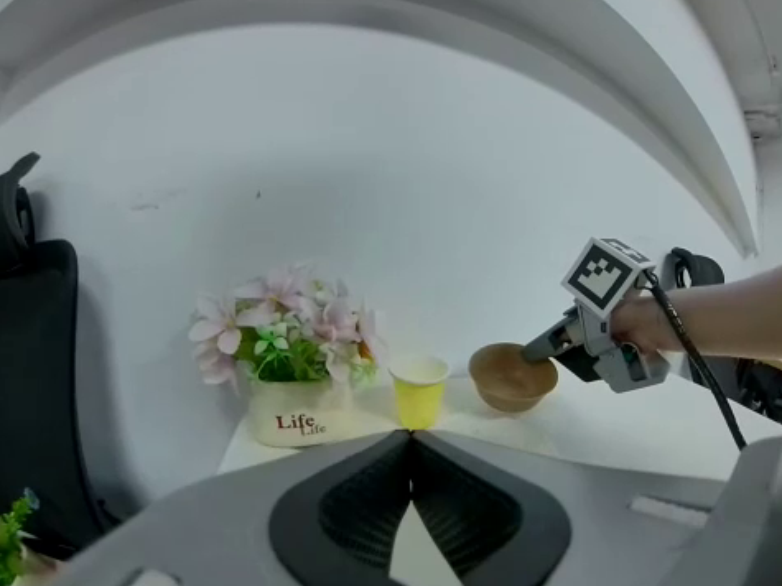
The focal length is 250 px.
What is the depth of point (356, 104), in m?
0.285
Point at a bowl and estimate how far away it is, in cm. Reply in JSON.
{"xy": [509, 371], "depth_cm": 30.5}
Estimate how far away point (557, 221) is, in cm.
42.0
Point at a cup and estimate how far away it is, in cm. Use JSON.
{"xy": [414, 397], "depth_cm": 27.4}
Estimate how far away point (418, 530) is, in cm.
16.2
